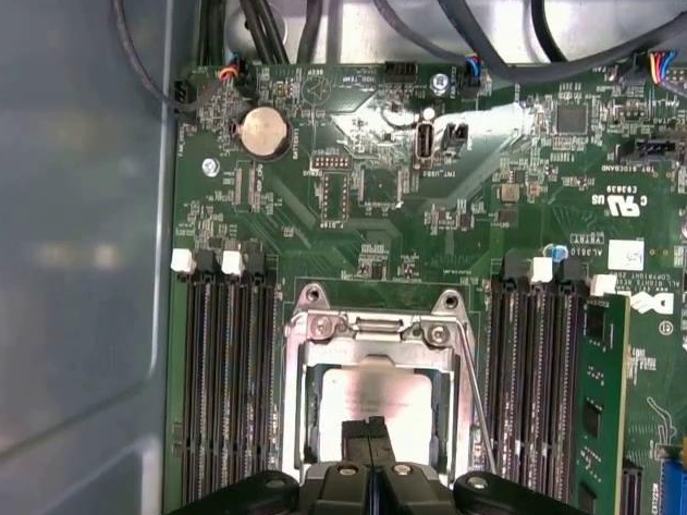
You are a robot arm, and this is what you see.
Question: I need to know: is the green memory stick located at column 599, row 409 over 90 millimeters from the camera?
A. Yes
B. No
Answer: A. Yes

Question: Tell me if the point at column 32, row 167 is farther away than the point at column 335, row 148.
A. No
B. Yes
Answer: A. No

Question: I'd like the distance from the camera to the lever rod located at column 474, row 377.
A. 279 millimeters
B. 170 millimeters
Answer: B. 170 millimeters

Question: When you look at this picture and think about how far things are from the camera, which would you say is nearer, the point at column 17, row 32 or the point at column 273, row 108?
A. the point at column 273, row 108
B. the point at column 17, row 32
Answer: B. the point at column 17, row 32

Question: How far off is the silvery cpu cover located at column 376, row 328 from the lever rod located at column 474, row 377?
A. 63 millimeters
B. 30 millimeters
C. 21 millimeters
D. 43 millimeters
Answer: D. 43 millimeters

